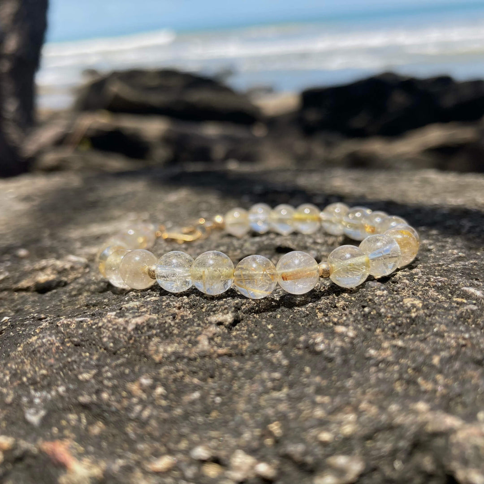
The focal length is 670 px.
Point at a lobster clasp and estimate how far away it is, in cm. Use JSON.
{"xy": [181, 234], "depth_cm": 15.7}
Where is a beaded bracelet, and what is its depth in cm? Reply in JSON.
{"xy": [259, 270], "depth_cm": 13.0}
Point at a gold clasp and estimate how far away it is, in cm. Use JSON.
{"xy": [191, 231], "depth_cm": 15.8}
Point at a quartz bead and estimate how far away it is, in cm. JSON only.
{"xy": [255, 277], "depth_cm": 12.9}
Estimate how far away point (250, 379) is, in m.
0.113
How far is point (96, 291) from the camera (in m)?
0.138
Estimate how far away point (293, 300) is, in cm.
12.9
